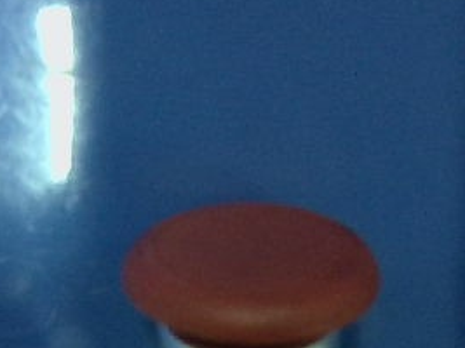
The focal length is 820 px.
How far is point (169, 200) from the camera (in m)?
0.152
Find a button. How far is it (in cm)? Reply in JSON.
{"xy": [251, 275], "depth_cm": 13.3}
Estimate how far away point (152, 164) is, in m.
0.148
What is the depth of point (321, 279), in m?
0.131
